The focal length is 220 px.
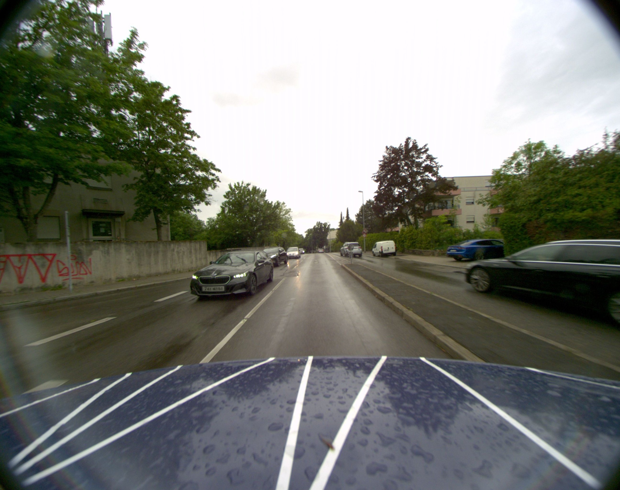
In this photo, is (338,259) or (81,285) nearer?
(81,285)

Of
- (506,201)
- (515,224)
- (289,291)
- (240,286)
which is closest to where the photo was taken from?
(240,286)

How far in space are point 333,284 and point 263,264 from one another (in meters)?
2.95

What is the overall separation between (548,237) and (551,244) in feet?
1.04

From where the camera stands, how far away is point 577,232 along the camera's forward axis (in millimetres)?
8699

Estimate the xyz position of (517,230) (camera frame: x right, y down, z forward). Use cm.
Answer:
(1051, -87, 1107)

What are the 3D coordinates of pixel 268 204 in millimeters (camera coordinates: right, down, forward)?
(-7526, -7567, 38714)

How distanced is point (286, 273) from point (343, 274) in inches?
149

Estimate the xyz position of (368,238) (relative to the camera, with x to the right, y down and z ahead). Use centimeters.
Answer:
(1055, -169, 4049)

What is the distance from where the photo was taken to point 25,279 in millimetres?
8376

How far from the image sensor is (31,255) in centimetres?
850

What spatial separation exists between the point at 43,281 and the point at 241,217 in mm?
29217

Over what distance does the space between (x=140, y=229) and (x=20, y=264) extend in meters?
9.50

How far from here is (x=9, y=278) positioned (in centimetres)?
806

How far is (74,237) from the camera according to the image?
48.0 feet

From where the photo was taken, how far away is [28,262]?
332 inches

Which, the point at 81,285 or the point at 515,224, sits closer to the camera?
the point at 81,285

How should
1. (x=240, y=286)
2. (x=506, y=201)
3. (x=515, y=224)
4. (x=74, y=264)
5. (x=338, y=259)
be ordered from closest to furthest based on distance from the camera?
(x=240, y=286), (x=74, y=264), (x=515, y=224), (x=506, y=201), (x=338, y=259)

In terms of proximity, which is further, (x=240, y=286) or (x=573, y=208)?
(x=573, y=208)

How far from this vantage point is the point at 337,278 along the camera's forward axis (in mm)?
10413

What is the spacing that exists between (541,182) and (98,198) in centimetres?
2697

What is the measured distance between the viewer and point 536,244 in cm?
1034

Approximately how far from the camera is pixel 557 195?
374 inches
